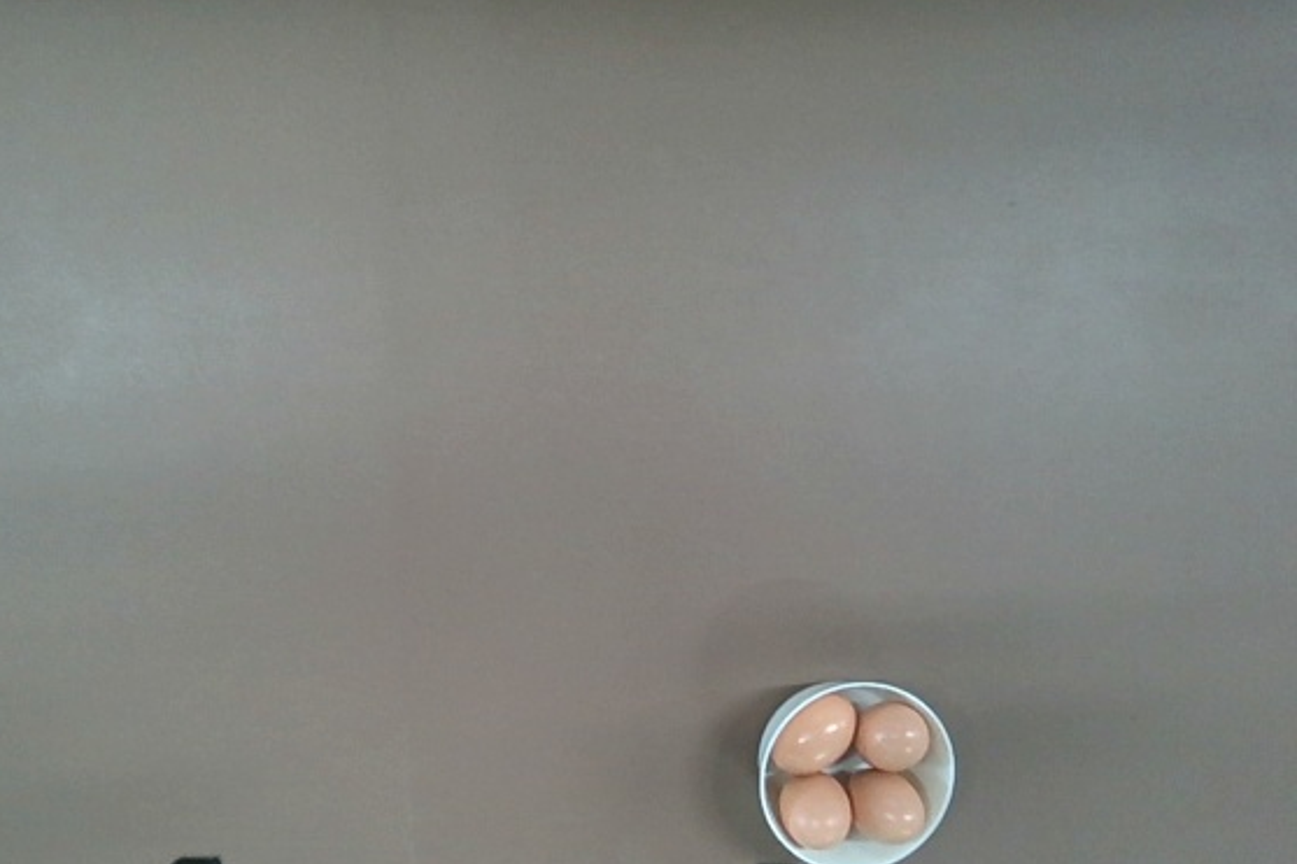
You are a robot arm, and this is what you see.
Is the smooth orange-brown egg at column 813, row 739 or the white bowl at column 855, row 855 the larger object in real life?
the white bowl
left or right: which way must the white bowl at column 855, row 855 shift to be centred horizontally in the frame?
left
